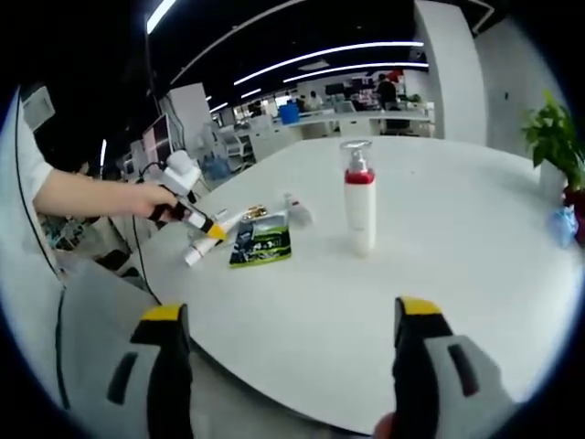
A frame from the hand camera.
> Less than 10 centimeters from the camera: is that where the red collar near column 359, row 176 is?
No
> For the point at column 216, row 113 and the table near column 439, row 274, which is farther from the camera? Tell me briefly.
The point at column 216, row 113 is further away.
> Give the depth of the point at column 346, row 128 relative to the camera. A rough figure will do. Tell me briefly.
Looks like 215 centimeters.
